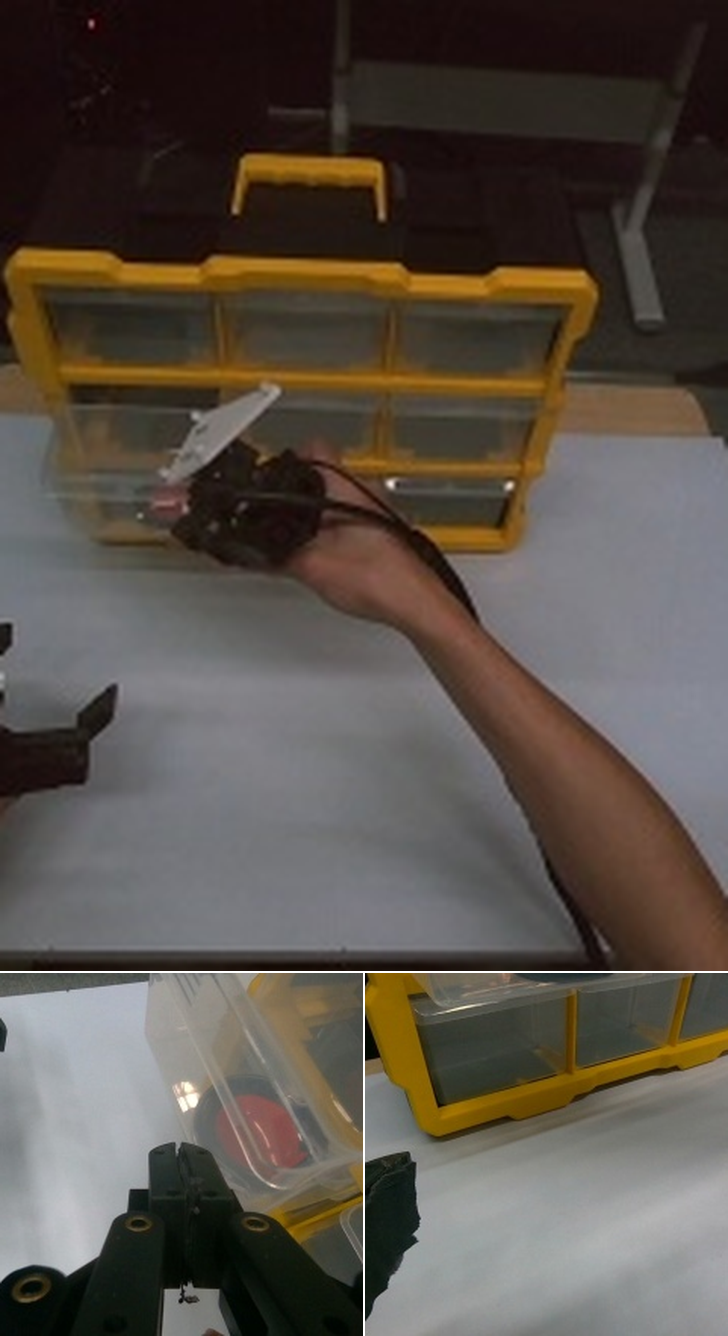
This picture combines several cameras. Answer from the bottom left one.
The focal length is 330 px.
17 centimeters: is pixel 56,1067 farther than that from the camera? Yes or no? yes
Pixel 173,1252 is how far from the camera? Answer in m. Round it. Close to 0.08 meters.
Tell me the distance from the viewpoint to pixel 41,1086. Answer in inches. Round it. Maybe 11 inches.
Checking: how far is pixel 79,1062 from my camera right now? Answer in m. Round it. Pixel 79,1062 sits about 0.30 meters away.
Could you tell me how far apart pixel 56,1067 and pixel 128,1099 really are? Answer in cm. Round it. 7 centimeters
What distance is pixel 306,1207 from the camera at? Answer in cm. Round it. That's 22 centimeters.
